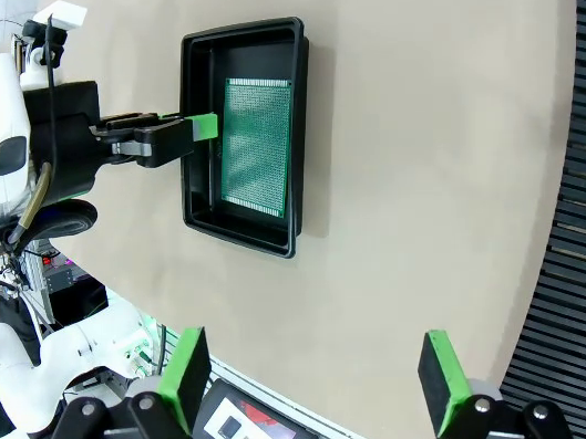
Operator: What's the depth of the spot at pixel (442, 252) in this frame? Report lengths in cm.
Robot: Looks like 26.8cm.
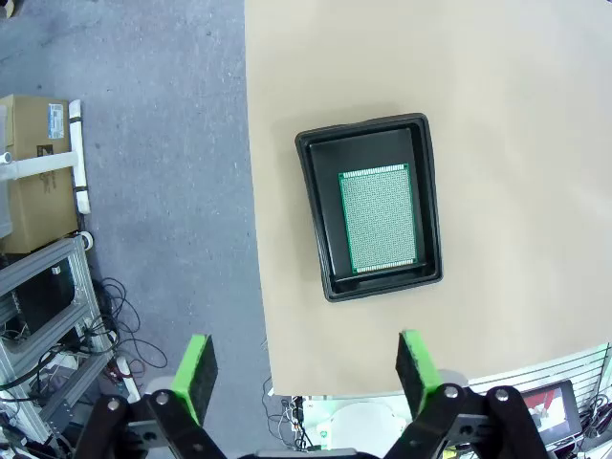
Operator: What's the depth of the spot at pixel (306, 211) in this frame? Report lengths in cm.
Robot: Looks like 38.8cm.
